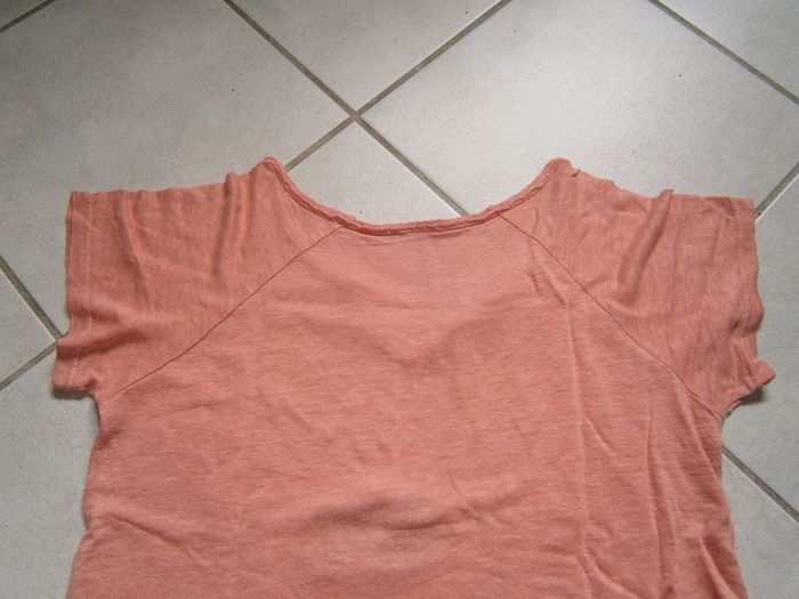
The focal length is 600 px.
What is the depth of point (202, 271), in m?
0.491
